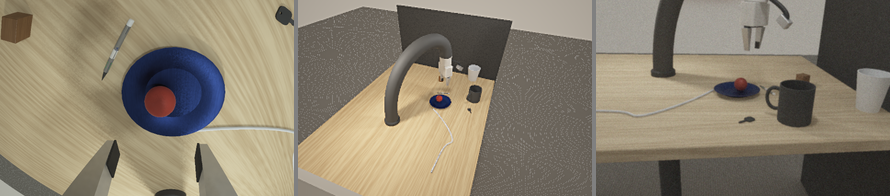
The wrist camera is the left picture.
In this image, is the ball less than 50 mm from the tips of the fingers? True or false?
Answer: false
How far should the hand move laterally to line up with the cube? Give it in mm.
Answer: left by 193 mm
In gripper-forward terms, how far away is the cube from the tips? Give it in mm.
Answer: about 99 mm
